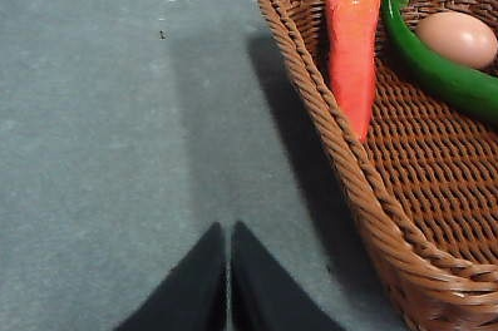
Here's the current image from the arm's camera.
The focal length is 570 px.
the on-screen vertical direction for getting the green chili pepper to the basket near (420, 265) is down
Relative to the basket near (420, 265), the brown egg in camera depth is farther.
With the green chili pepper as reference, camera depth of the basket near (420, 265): closer.
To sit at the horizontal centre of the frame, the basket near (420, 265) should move left.
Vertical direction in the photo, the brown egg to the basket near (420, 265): down.
